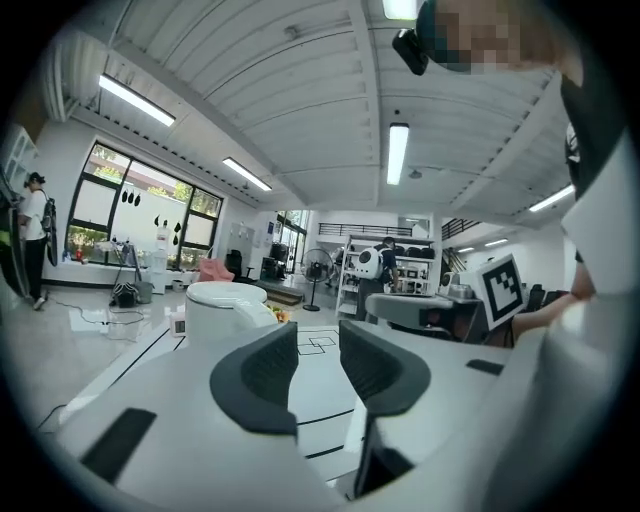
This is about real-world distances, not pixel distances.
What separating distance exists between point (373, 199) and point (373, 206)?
0.306 m

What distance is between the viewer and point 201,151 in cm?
213.4

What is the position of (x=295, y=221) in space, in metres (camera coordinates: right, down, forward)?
(-0.811, -1.091, 5.303)

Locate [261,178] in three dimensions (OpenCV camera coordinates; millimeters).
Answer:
(-1317, -1711, 3189)

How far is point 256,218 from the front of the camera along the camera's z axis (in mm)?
4761

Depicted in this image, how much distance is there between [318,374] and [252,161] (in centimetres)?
330.7

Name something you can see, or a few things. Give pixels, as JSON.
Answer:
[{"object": "kettle", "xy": [227, 306]}]

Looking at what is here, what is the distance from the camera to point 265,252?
524.1 centimetres

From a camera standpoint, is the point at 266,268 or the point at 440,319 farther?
the point at 266,268

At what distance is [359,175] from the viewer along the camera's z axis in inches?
104.80

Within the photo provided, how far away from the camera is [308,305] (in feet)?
11.348

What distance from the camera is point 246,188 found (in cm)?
295.6

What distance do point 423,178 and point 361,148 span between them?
136.0cm

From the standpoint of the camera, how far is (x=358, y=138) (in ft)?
5.800

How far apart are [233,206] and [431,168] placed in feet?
15.542

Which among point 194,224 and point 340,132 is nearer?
point 340,132

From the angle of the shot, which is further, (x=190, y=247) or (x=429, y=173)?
(x=190, y=247)

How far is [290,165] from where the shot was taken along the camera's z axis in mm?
2639
